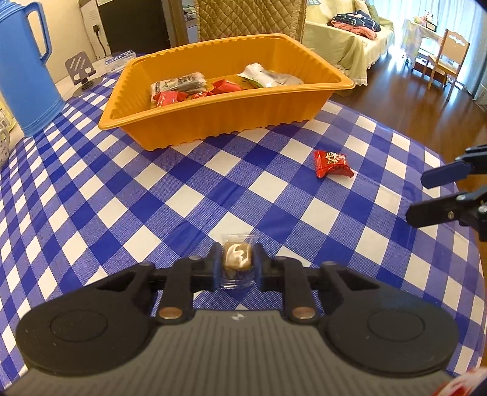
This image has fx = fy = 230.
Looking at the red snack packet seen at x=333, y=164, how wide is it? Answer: 2.2 cm wide.
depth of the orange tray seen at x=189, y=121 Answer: That's 22.1 cm.
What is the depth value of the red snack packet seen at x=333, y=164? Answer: Close to 20.3 cm.
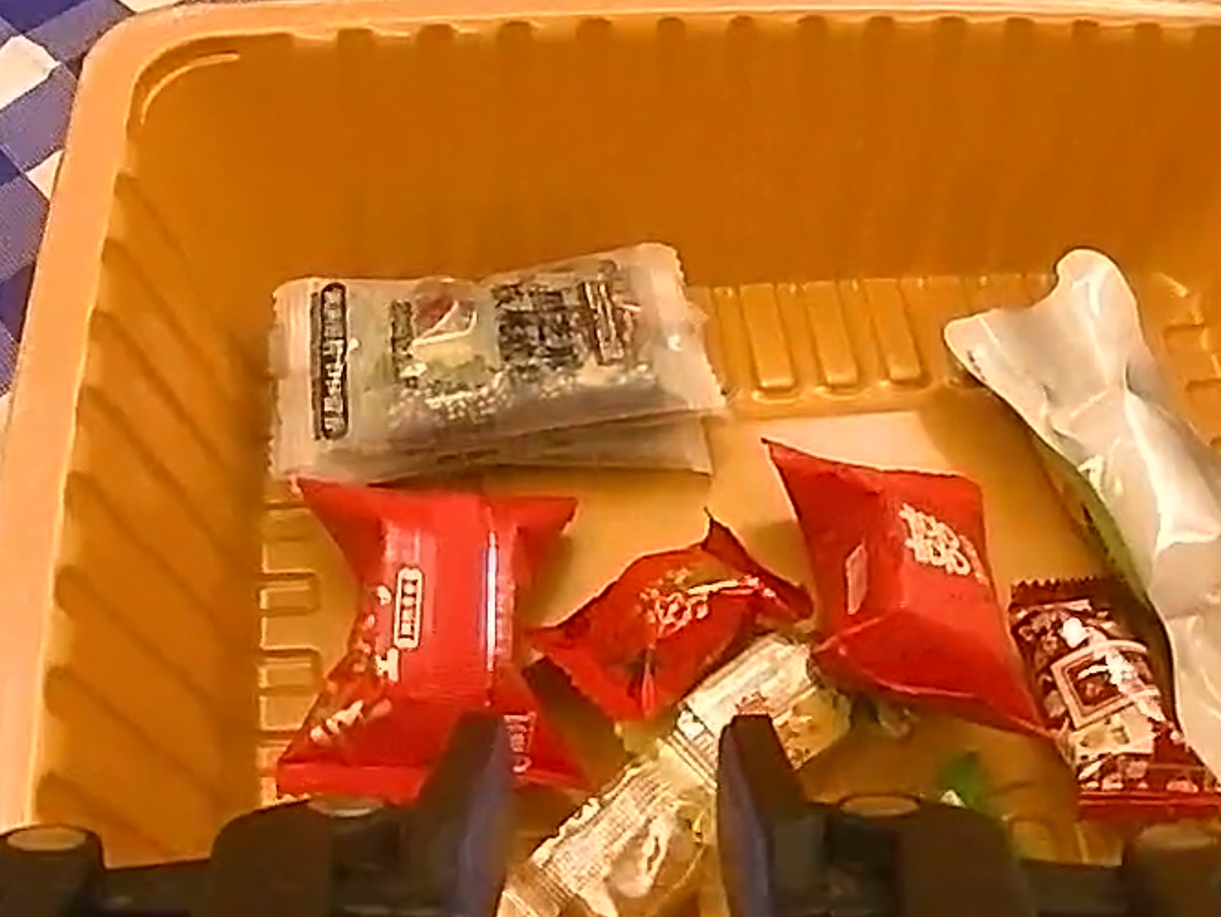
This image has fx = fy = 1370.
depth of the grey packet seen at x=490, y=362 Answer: That's 26.1 cm.
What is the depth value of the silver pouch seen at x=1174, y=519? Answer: Close to 25.1 cm.
